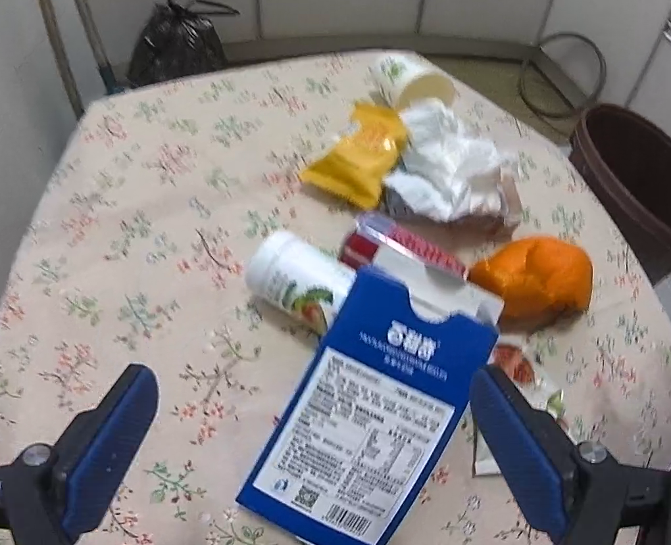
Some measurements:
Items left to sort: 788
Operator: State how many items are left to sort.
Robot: There are 788 items left to sort.
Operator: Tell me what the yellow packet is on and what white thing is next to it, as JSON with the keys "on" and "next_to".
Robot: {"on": "floral-patterned table cover", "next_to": "crumpled white paper"}
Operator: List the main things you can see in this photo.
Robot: Blue box, white cups, yellow packet, crumpled white tissue, orange item, red container, small packet, bin, black bag
Operator: From the camera's point of view, is the yellow wrapper at x=355, y=155 or the spot at pixel x=397, y=324 farther away? Tell me briefly.
Robot: Probably the yellow wrapper at x=355, y=155.
Operator: Okay, how far behind the paper cup at x=414, y=79 does the spot at pixel x=39, y=164 sit? Tell me briefly.
Robot: Approximately 164 mm.
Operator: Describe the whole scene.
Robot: A table with a floral cover holds a scattered mix of items, including an open blue box, white cups, a yellow packet, crumpled white paper and an orange lump that looks like a fruit or its peel. A dark bin stands to the right and a black plastic bag sits in the background. Two dark gripper fingers with blue pads reach in from the lower edges.
Operator: Could you figure out which of the blue milk carton at x=362, y=417 and the spot at pixel x=333, y=278 is farther away? Answer in a sentence.
Robot: The spot at pixel x=333, y=278 sits farther back.
Operator: Checking: how far is the point at x=294, y=276 from my camera right now? Answer in a sentence.
Robot: Its depth is about 241 mm.
